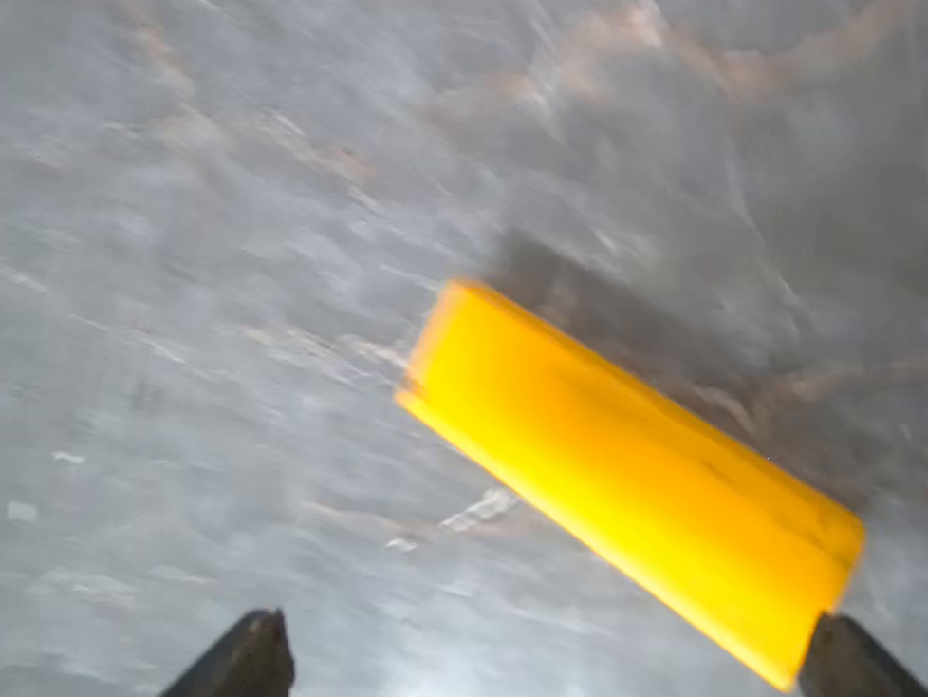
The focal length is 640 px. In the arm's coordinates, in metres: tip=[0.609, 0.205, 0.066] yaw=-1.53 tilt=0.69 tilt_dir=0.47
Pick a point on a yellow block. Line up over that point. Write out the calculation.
Yellow block: at (687, 509)
Going straight down, the gripper lands at: (628, 563)
Offset right in the picture ≈ 0.015 m
Offset up in the picture ≈ 0.014 m
Picture right, in the arm's axes = (cos(yaw), sin(yaw)) = (cos(-1.53), sin(-1.53)) = (0.041, -0.999)
Picture up, in the arm's axes = (-sin(yaw), cos(yaw)) = (0.999, 0.041)
Move = offset right × picture right + offset up × picture up = 0.015 × (0.041, -0.999) + 0.014 × (0.999, 0.041) = (0.015, -0.014) m
Goal = tip + move = (0.609, 0.205) + (0.015, -0.014) = (0.624, 0.191) m
Length of the move = √(0.015² + (-0.014)²) = 0.021 m
Lined up to begin with (within 0.02 m)? 0.021 ≥ 0.02, so no
